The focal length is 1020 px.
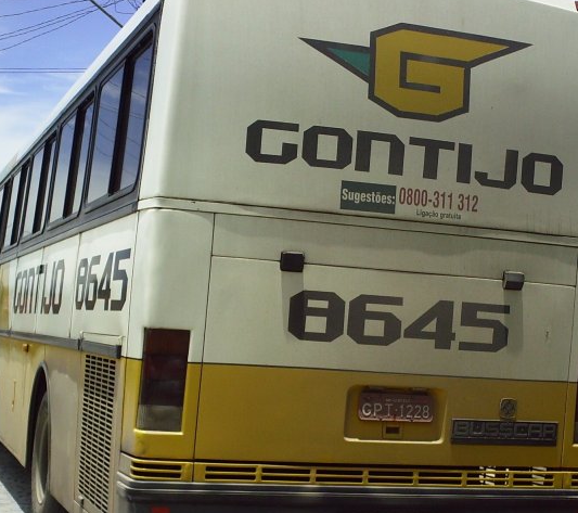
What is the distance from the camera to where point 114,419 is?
531 cm

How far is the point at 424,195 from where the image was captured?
218 inches

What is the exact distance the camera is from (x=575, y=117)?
5.89 m

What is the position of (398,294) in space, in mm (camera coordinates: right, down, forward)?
(584, 203, 5449)

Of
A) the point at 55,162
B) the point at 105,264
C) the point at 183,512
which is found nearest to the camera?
the point at 183,512

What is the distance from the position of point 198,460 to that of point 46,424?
2691 millimetres

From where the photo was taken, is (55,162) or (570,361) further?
(55,162)

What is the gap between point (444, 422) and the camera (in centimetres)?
550

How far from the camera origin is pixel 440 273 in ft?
18.2

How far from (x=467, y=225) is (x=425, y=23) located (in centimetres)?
112

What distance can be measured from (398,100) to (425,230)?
2.35 ft

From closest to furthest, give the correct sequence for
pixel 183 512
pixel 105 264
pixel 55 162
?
1. pixel 183 512
2. pixel 105 264
3. pixel 55 162

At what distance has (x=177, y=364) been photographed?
16.6ft

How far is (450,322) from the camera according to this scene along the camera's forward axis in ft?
18.2

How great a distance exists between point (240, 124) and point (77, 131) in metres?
2.53

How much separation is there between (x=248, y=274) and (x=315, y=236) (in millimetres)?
410

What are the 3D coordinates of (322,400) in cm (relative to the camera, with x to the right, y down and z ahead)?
(17, 75, 529)

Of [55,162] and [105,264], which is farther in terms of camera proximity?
[55,162]

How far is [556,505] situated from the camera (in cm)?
556

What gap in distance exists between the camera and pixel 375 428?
17.7ft

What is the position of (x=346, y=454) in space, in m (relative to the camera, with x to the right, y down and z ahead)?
(0.30, 1.03, 5.30)

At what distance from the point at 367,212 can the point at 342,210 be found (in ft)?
0.46

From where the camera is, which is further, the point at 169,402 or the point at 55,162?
the point at 55,162
